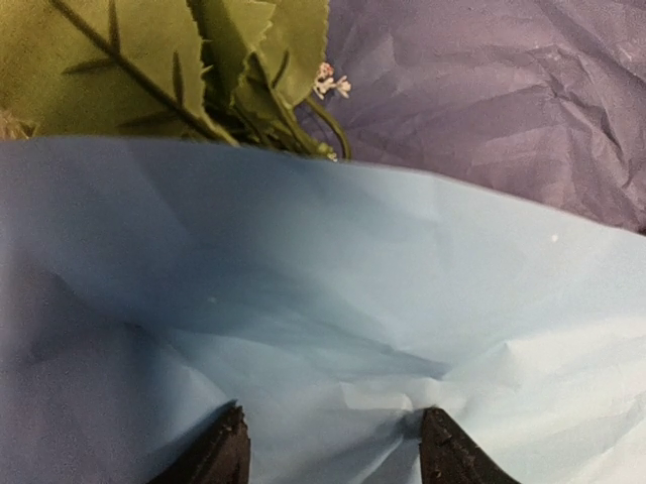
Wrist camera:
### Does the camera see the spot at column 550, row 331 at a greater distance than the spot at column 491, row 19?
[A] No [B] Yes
A

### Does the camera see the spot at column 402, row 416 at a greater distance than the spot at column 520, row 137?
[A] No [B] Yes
A

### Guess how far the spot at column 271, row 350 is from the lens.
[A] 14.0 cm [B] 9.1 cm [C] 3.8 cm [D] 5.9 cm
B

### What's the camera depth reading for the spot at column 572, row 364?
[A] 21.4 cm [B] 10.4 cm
B

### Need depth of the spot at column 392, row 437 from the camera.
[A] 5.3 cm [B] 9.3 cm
B

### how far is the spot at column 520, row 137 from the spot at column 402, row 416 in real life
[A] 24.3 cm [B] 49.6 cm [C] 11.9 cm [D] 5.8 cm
C

